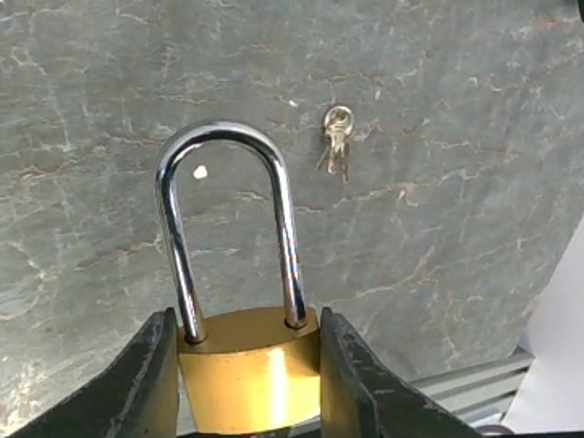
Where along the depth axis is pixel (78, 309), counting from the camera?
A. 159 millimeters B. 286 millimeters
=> B.
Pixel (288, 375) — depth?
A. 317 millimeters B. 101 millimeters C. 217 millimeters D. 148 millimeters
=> D.
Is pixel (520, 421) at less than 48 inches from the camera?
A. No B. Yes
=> B.
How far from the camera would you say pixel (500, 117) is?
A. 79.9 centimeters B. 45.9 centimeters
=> B.
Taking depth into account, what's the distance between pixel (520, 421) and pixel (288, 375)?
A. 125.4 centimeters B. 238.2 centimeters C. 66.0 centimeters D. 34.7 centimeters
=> C.
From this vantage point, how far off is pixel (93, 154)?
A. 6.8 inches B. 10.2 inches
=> B.
